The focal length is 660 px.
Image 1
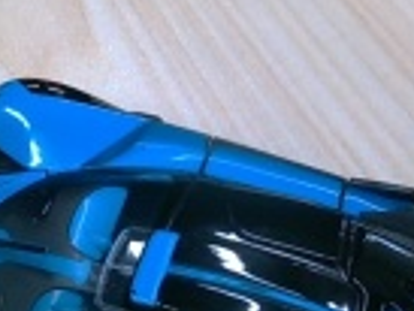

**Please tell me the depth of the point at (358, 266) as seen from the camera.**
9.7 cm.

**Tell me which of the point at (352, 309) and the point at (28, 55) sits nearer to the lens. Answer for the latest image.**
The point at (352, 309).

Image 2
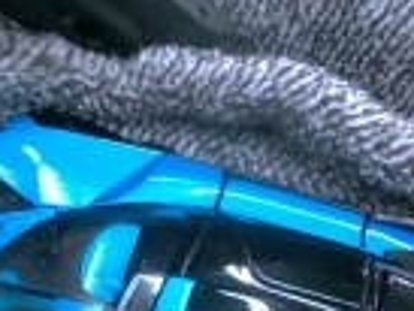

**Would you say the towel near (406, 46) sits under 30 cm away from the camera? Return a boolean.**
True

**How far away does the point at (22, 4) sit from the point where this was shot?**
11.0 cm.

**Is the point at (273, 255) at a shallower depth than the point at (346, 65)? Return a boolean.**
True

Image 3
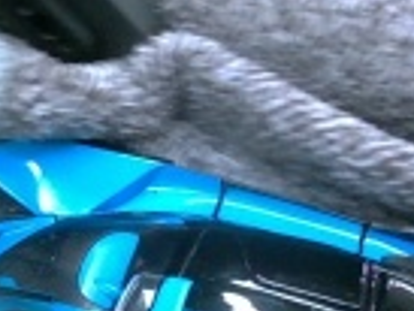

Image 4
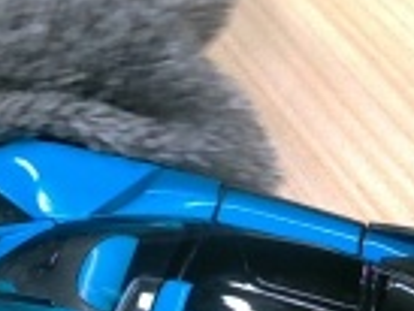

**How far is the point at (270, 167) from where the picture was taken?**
13.1 cm.

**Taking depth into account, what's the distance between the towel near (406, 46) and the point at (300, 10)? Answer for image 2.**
2.1 cm.

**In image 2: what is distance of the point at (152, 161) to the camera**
11.3 cm.

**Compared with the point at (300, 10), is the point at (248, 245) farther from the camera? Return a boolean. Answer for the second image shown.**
False

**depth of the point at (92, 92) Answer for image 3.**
11.6 cm.

